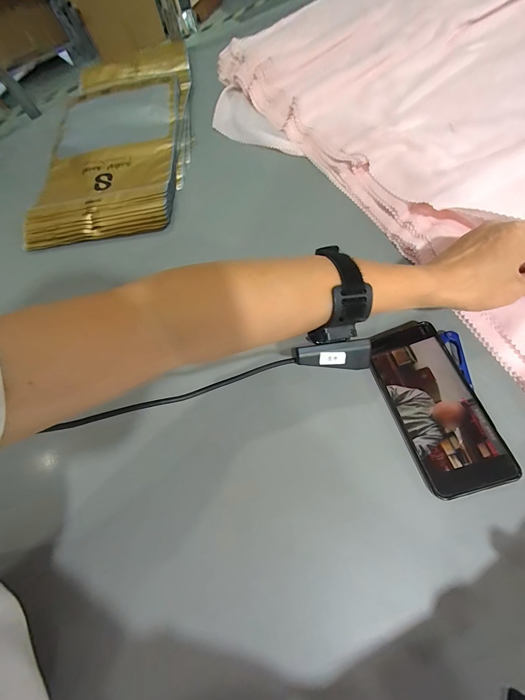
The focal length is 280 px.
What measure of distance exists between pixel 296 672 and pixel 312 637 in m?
0.026

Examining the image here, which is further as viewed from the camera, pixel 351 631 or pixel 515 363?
pixel 515 363

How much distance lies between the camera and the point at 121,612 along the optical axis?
25.5cm

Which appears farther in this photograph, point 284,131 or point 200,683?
point 284,131

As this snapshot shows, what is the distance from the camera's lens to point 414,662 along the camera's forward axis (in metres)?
0.220

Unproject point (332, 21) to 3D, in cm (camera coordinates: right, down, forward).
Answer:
(13.2, -61.3, 52.2)

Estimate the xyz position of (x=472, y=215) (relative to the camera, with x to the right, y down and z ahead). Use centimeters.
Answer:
(23.5, -15.0, 31.2)

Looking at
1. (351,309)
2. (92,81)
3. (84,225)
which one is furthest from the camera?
(92,81)

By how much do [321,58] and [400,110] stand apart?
200mm

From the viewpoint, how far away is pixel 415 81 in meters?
0.446

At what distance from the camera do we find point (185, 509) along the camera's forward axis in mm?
287

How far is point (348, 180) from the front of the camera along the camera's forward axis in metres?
0.417

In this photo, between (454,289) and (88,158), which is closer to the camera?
(454,289)

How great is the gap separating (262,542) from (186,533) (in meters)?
0.076

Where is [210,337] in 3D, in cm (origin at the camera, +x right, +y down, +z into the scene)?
(-4.0, -1.0, 21.4)

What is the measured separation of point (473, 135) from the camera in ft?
1.297

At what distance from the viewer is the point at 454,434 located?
267 millimetres

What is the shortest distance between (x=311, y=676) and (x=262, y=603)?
60 millimetres

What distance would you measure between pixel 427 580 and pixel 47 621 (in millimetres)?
341

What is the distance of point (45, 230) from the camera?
0.448 meters

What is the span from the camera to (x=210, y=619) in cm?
25.1

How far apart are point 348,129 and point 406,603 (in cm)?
57.3

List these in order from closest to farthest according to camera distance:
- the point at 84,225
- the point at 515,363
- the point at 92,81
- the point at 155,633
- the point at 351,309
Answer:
the point at 351,309
the point at 155,633
the point at 515,363
the point at 84,225
the point at 92,81
